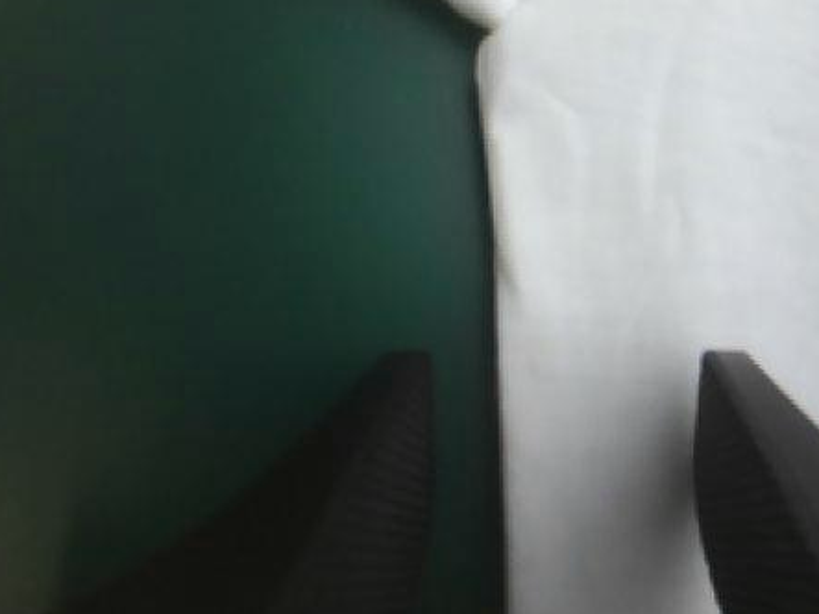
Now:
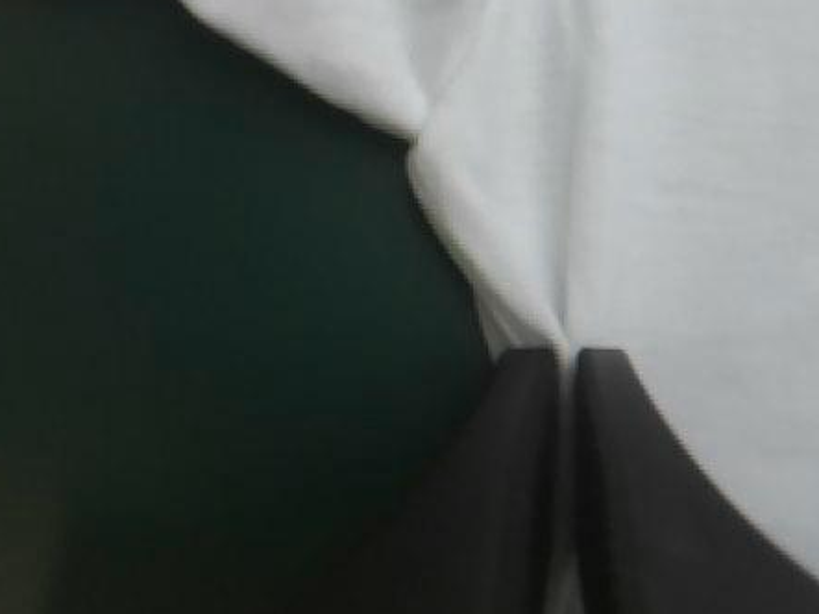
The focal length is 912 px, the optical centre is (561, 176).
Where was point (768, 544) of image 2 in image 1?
on the gripper
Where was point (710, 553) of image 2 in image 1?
on the gripper
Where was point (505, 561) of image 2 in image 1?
on the gripper
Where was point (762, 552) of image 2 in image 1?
on the gripper
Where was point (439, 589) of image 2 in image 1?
on the gripper
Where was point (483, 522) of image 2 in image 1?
on the gripper
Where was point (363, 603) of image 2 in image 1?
on the gripper
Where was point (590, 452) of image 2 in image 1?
on the gripper
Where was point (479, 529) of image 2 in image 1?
on the gripper
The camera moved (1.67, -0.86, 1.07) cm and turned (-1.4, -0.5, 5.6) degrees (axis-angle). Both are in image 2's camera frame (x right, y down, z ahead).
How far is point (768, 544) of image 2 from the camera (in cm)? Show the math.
Same point in image 1: it moves with the camera, so can't triangulate
Estimated depth ≈ 7.5 cm
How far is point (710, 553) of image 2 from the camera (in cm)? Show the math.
Same point in image 1: it moves with the camera, so can't triangulate
Estimated depth ≈ 7.3 cm
